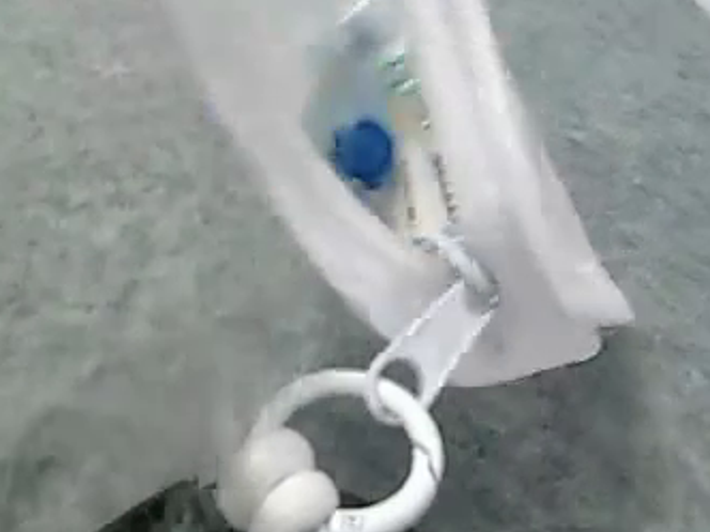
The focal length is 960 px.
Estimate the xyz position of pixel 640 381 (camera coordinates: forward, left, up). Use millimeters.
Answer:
(278, -82, -33)

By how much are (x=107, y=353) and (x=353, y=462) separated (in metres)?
0.068

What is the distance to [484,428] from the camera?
0.255 meters

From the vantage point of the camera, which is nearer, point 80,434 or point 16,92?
point 80,434

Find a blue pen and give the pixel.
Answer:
(362, 146)

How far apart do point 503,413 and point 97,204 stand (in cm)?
12.6

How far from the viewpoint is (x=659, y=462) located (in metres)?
0.262

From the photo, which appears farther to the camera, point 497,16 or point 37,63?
point 497,16

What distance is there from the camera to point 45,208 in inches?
10.40

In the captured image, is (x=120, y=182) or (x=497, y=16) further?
(x=497, y=16)

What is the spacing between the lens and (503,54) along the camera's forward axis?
36.2 cm

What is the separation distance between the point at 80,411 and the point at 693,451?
165 millimetres

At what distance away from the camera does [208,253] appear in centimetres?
26.8

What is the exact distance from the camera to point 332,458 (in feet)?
0.778

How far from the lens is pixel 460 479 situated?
0.244 metres

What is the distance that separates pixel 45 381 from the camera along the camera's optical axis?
23.2cm

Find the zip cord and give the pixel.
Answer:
[274,494]

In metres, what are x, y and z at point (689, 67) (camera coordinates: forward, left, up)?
(0.387, -0.130, 0.077)

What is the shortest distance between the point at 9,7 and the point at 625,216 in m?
0.210
